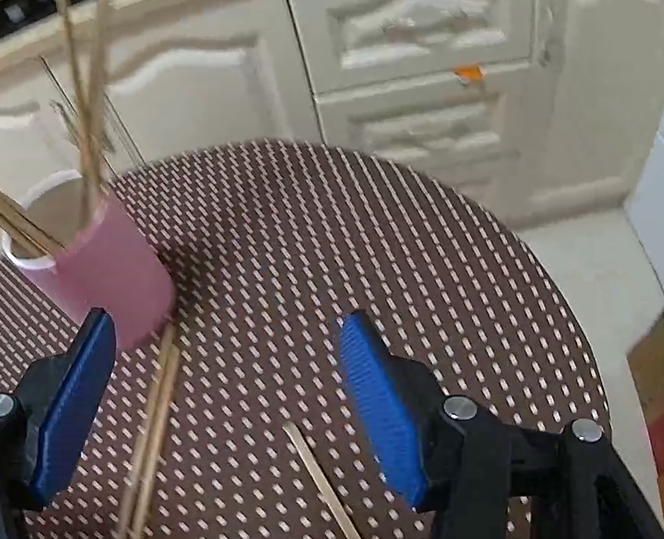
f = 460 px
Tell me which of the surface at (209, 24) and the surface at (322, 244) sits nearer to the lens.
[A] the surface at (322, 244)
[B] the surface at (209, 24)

[A] the surface at (322, 244)

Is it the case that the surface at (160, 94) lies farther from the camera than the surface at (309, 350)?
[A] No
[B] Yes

[B] Yes

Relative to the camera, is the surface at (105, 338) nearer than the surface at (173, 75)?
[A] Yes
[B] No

[A] Yes

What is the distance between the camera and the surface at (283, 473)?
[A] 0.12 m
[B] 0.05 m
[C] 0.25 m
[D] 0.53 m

[C] 0.25 m

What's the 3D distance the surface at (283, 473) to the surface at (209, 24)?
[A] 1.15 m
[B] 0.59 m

[B] 0.59 m

